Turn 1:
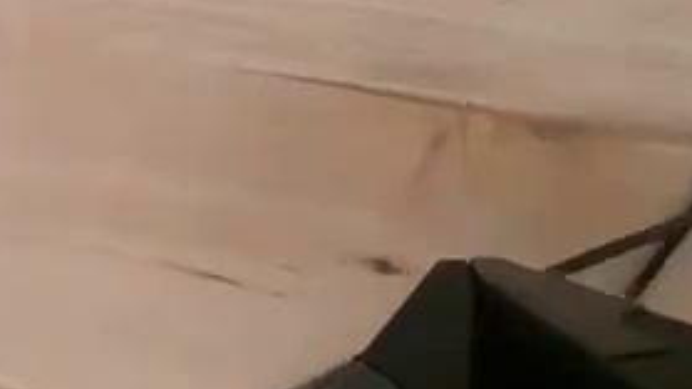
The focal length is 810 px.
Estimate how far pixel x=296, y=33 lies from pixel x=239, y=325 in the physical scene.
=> 72 millimetres
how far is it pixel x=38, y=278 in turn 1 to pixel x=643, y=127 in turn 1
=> 150 millimetres
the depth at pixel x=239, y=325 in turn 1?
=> 198 millimetres
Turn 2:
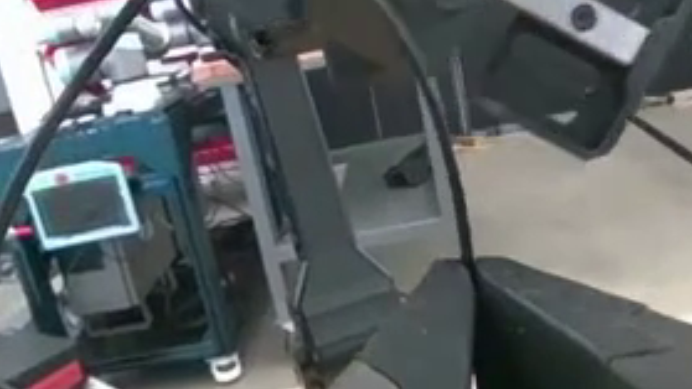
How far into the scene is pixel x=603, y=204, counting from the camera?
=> 3311 millimetres
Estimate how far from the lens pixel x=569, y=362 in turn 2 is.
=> 70 millimetres
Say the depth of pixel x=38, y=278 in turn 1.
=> 202 millimetres
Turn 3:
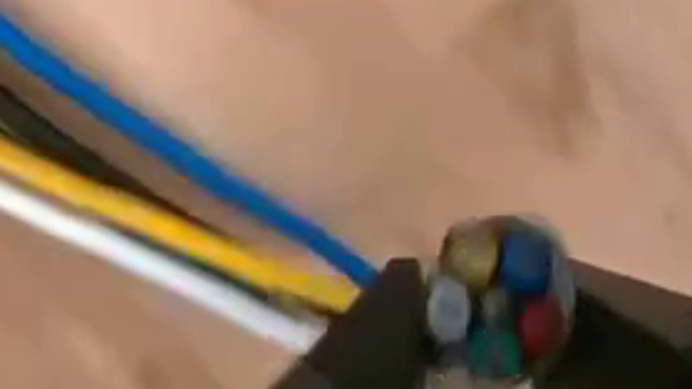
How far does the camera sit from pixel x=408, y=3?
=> 142 millimetres
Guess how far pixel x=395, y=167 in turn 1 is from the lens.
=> 188 millimetres
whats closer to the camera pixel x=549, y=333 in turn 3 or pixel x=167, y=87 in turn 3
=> Pixel x=549, y=333 in turn 3
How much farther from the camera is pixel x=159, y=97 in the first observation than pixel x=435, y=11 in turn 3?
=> 50 millimetres
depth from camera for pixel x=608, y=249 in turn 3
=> 148 millimetres
